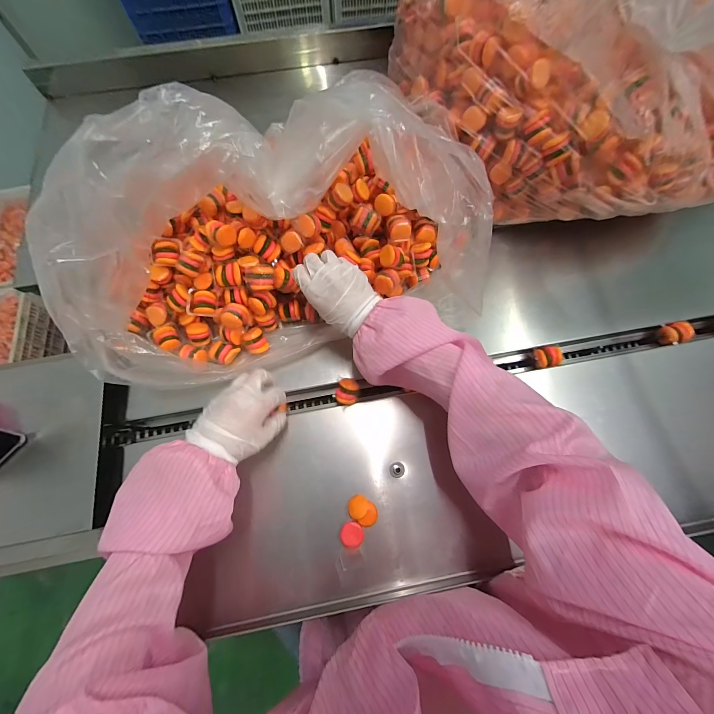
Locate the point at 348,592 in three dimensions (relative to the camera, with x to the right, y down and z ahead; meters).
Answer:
(-0.012, 0.284, 0.374)

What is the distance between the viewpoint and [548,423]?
28.5 centimetres

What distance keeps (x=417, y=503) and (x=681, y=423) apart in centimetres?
116.9

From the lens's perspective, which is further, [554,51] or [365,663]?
[554,51]

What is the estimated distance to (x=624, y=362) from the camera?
1.16 metres

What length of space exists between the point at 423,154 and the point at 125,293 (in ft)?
1.22

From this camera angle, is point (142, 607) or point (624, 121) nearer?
point (142, 607)

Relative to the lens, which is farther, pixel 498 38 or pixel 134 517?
pixel 498 38

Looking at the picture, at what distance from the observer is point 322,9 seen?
4.937 ft

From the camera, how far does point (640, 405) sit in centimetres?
117.3

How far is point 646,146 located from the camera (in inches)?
15.05

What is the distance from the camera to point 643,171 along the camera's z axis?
39.9 cm

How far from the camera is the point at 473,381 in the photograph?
315 millimetres

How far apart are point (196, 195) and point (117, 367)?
0.27 metres

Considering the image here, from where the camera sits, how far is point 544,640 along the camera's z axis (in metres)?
0.22

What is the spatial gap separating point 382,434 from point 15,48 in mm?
2614

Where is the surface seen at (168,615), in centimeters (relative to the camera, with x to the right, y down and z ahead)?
(-15.7, 21.4, 25.4)

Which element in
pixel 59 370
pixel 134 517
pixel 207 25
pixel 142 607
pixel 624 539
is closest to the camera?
pixel 624 539

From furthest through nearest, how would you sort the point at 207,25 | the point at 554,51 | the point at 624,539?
the point at 207,25, the point at 554,51, the point at 624,539

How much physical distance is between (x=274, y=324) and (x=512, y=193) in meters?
0.40

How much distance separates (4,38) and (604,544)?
9.149ft

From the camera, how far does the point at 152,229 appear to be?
0.33 m

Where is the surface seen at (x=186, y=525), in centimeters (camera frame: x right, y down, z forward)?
(-15.2, 14.9, 27.3)
